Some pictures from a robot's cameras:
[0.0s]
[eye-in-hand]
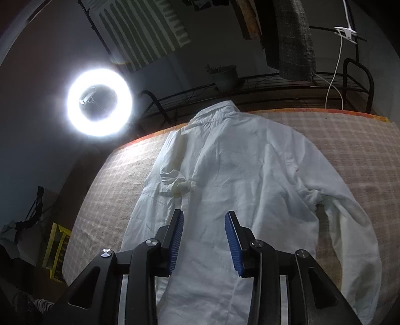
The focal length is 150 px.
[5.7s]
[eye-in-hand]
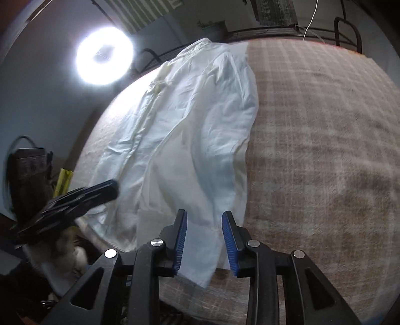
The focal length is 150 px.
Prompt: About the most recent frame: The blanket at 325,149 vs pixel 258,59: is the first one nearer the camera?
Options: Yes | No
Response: Yes

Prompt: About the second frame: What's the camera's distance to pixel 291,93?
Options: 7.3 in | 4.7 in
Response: 7.3 in

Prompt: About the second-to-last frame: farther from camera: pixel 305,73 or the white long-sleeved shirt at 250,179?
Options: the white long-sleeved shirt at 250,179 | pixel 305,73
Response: pixel 305,73

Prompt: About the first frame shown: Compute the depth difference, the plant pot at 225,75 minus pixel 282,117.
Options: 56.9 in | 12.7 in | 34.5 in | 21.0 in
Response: 12.7 in

